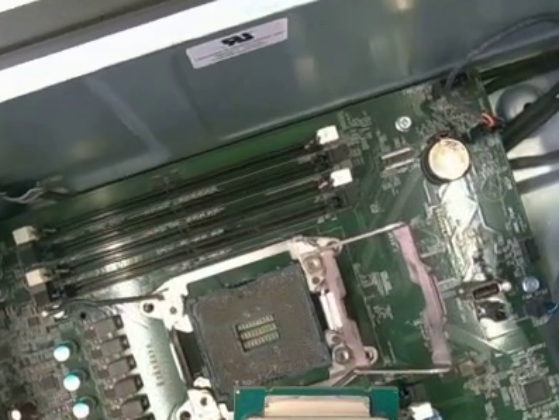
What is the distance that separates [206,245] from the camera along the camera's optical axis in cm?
27.3

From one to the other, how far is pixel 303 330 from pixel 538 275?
120mm

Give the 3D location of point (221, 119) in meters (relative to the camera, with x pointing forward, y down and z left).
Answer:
(0.240, -0.038, 0.024)

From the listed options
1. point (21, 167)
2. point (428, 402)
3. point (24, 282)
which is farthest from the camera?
point (24, 282)

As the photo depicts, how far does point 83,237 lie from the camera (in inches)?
10.71

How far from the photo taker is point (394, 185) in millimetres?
277

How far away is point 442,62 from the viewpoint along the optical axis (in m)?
0.266

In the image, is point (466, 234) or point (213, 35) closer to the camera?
point (213, 35)

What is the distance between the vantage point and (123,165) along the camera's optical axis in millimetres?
262

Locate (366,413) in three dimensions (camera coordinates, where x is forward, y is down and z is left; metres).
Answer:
(0.143, 0.054, -0.023)

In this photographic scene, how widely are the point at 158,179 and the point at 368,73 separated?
0.111 metres

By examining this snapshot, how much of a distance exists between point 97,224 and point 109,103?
0.108m

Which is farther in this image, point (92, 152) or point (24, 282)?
point (24, 282)

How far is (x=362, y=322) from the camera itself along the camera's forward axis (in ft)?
0.890

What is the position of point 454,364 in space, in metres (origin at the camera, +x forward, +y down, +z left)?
(0.269, 0.076, -0.087)

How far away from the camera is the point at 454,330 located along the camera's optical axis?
0.271 metres

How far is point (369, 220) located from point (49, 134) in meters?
0.151

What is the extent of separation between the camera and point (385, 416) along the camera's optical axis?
0.468ft

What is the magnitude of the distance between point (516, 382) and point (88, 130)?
0.229 meters

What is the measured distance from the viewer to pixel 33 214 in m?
0.273

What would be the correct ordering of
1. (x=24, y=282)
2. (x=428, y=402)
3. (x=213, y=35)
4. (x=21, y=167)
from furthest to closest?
(x=24, y=282) > (x=428, y=402) > (x=21, y=167) > (x=213, y=35)

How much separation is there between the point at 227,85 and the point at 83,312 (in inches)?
5.52
